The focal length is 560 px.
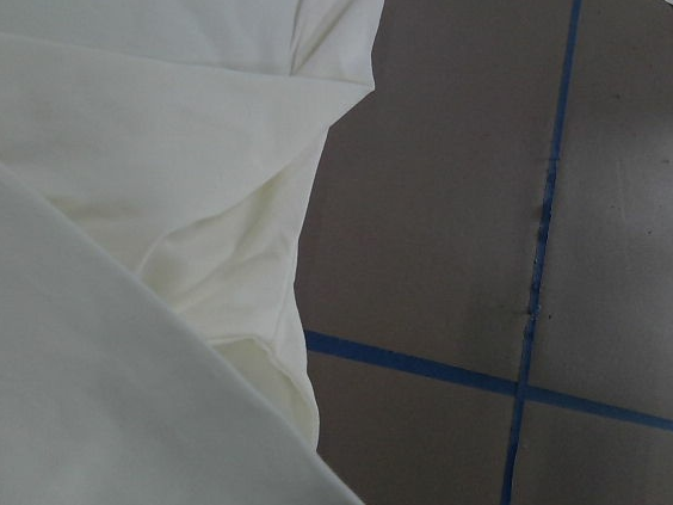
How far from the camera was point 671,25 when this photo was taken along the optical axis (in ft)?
1.834

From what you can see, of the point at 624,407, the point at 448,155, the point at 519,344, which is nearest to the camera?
the point at 448,155

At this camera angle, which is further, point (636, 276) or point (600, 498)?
point (636, 276)

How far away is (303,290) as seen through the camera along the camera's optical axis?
286mm

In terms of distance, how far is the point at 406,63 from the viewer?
339 mm

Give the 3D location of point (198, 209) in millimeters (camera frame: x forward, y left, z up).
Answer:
(242, 60, 19)

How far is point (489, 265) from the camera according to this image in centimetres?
37.3

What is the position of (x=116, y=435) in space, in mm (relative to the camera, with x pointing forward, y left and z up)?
(199, 79, -66)

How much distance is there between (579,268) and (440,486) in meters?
0.209

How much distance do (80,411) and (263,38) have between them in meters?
0.192

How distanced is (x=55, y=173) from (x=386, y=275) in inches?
6.99

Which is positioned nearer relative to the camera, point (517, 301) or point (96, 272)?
point (96, 272)

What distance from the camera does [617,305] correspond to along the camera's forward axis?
18.37 inches

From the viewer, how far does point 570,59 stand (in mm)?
447

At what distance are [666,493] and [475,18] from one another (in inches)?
17.63

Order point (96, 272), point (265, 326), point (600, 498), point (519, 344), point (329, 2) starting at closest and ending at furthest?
point (96, 272) → point (265, 326) → point (329, 2) → point (519, 344) → point (600, 498)

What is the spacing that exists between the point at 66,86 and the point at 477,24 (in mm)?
274

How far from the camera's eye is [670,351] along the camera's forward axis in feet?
1.699

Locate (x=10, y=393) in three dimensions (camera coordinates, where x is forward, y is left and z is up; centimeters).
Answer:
(19.5, 11.5, -5.0)

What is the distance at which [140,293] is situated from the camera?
19.2cm

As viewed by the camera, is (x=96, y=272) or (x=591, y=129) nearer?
(x=96, y=272)

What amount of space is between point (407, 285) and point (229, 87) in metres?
0.149

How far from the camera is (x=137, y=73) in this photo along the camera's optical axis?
23.9 centimetres
